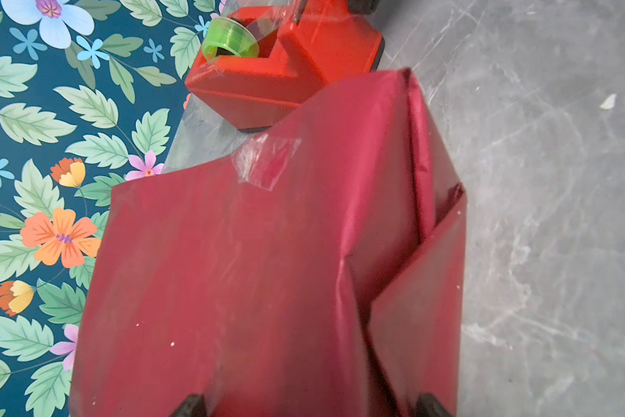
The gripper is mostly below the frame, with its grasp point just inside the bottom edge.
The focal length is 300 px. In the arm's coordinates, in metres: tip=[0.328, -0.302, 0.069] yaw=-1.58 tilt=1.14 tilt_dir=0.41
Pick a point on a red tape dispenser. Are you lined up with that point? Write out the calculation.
Red tape dispenser: pixel (319, 45)
Spot straight below the gripper: (311, 414)
Offset right in the picture ≈ 0.006 m
Offset up in the picture ≈ 0.178 m
Picture right, in the arm's axes = (cos(yaw), sin(yaw)) = (cos(-1.58), sin(-1.58)) = (-0.009, -1.000)
Picture up, in the arm's axes = (-sin(yaw), cos(yaw)) = (1.000, -0.009)
Move = offset right × picture right + offset up × picture up = 0.006 × (-0.009, -1.000) + 0.178 × (1.000, -0.009) = (0.178, -0.008) m
Goal = tip + move = (0.328, -0.302) + (0.178, -0.008) = (0.506, -0.310) m
Distance to move = √(0.178² + (-0.008)²) = 0.178 m
Lined up (within 0.02 m)? 0.178 ≥ 0.02, so no
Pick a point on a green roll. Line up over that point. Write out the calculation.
Green roll: pixel (229, 36)
Spot straight below the gripper: (311, 414)
Offset right in the picture ≈ -0.054 m
Offset up in the picture ≈ 0.225 m
Picture right, in the arm's axes = (cos(yaw), sin(yaw)) = (cos(-1.58), sin(-1.58)) = (-0.009, -1.000)
Picture up, in the arm's axes = (-sin(yaw), cos(yaw)) = (1.000, -0.009)
Move = offset right × picture right + offset up × picture up = -0.054 × (-0.009, -1.000) + 0.225 × (1.000, -0.009) = (0.225, 0.052) m
Goal = tip + move = (0.328, -0.302) + (0.225, 0.052) = (0.553, -0.250) m
Distance to move = √(0.225² + 0.052²) = 0.231 m
Already lined up (within 0.02 m)? 0.231 ≥ 0.02, so no
